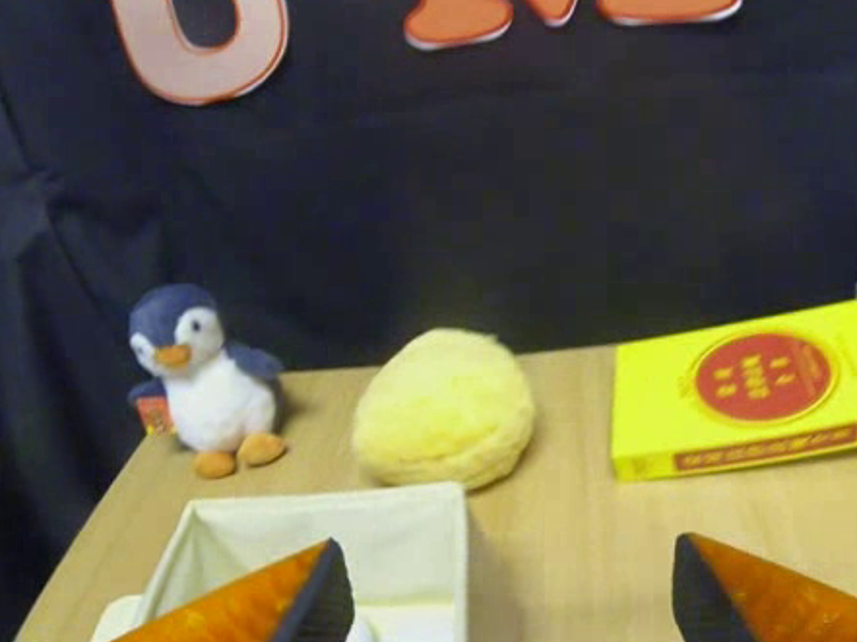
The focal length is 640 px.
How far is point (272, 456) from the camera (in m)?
0.603
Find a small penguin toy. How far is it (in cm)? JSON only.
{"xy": [212, 381], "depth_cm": 56.8}
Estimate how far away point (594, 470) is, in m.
0.527
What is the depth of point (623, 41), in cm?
59.7
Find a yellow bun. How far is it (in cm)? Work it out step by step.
Position in the image: (444, 416)
Edges: (359, 402), (533, 414)
Apparent span = sqrt((533 - 359)**2 + (414 - 402)**2) = 174 px
Real span ~ 14.4 cm
Depth = focal length * real span / apparent span = 640 * 14.4 / 174 = 53.0 cm
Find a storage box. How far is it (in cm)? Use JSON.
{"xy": [400, 526], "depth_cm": 35.1}
